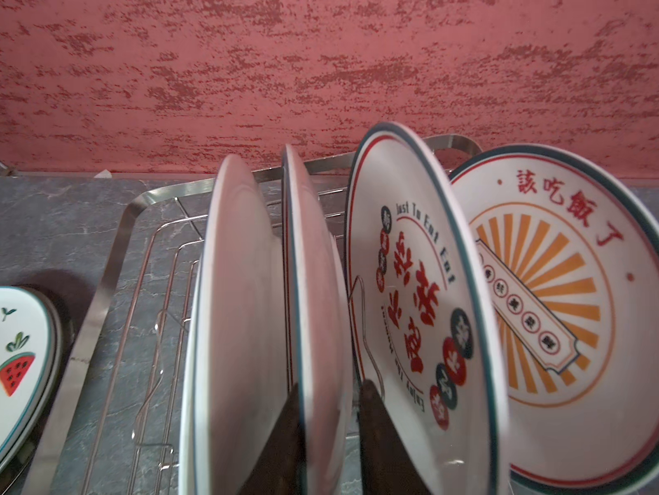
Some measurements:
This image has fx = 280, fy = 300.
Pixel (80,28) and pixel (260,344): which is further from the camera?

Pixel (80,28) is farther.

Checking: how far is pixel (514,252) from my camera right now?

Close to 17.1 centimeters.

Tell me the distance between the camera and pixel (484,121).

I'd estimate 31.0 centimeters.

